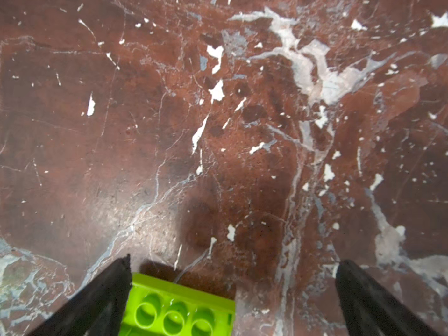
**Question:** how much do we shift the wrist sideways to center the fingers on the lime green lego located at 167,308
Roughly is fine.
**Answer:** left 0.03 m

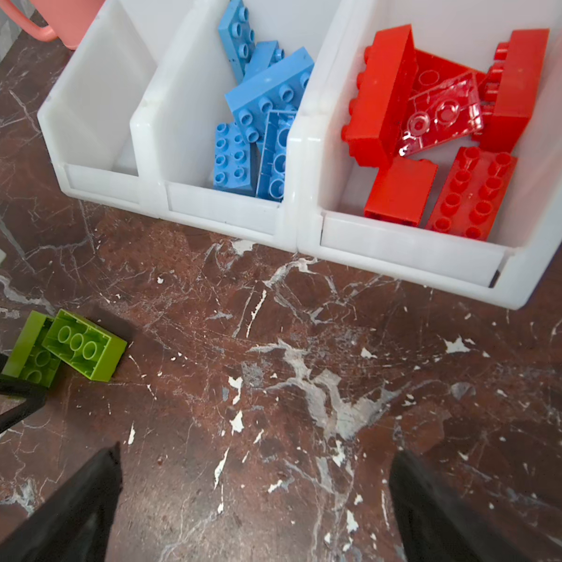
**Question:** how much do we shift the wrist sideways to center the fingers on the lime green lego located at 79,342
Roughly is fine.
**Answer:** left 0.13 m

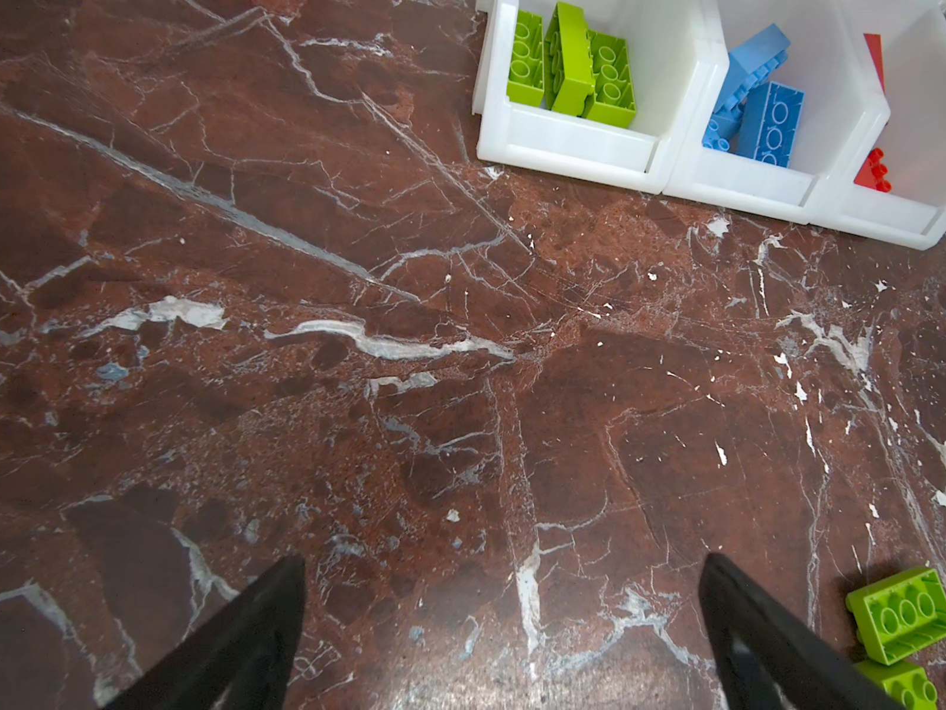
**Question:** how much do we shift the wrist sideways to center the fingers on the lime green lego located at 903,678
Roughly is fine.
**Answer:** right 0.21 m

